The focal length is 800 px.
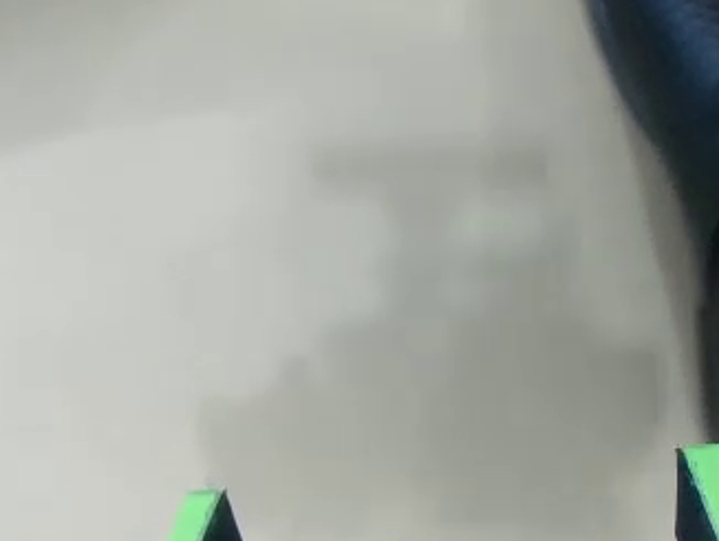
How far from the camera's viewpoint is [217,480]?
27.4 cm

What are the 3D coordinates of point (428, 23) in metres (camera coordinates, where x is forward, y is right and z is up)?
(0.264, 0.023, 0.084)

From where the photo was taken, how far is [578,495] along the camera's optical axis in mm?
271

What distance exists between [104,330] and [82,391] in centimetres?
2.4

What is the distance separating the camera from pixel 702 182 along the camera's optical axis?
0.682 ft

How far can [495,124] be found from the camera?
0.265 meters

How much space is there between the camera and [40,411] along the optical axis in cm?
27.4

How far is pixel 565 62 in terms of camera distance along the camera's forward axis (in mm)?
264

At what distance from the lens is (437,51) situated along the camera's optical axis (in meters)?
0.265

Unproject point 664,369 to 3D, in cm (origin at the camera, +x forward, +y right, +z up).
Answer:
(26.8, 10.8, -3.6)

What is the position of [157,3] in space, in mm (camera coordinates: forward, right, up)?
(266, -73, 93)

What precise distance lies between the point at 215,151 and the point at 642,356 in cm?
16.5

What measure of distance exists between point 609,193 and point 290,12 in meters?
0.127

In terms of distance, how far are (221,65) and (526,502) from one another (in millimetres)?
186

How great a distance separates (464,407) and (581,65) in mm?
125

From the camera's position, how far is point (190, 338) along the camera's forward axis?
0.891 ft

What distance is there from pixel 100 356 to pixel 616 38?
20.6cm

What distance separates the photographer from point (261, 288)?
0.887 ft
